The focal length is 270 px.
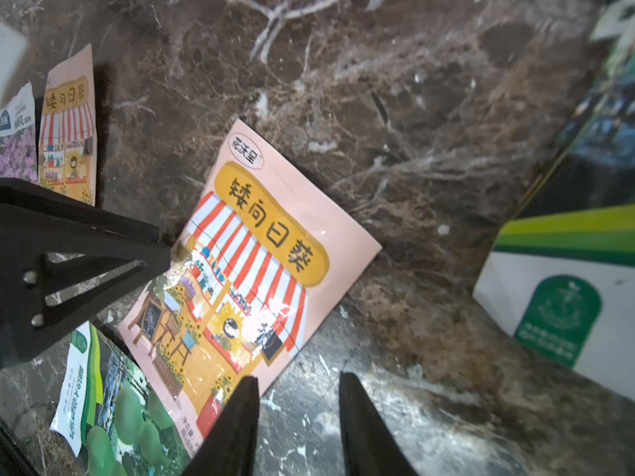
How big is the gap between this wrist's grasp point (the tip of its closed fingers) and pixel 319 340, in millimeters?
42

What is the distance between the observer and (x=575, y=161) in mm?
92

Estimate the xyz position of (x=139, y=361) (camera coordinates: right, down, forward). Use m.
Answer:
(-0.136, 0.087, 0.192)

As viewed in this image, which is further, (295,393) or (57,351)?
(57,351)

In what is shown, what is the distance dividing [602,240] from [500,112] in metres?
0.05

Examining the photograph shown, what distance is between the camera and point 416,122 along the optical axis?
0.12m

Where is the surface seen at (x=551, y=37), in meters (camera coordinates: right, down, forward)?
(0.084, -0.067, 0.102)

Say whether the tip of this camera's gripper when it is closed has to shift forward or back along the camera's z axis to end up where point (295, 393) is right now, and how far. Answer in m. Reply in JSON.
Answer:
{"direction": "forward", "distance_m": 0.047}

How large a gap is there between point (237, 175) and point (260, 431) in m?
0.14

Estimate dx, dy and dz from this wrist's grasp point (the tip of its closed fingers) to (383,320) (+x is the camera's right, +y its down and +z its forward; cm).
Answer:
(3.6, -1.5, 2.9)

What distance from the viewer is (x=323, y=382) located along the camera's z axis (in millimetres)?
136

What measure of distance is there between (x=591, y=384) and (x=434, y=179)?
84mm

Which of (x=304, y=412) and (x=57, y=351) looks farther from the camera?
(x=57, y=351)

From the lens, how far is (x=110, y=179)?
214 mm

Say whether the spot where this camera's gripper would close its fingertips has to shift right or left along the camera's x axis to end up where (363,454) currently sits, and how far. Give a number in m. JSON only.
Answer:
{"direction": "right", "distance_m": 0.017}

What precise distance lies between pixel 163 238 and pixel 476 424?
0.665 feet

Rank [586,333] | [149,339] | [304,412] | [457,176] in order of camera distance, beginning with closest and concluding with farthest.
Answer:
[586,333] < [457,176] < [304,412] < [149,339]

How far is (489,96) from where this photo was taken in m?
0.11

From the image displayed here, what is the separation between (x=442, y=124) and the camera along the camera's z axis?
0.380 feet

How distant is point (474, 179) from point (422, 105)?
0.04 m

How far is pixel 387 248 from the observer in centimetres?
12.4

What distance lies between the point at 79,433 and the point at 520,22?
15.41 inches

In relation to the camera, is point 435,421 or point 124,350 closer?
point 435,421

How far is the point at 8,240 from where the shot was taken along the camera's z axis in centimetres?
9.7

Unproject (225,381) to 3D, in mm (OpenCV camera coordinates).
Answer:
(-57, 82, 160)

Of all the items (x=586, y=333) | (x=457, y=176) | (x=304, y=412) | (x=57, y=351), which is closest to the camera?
(x=586, y=333)

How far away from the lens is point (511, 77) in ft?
0.35
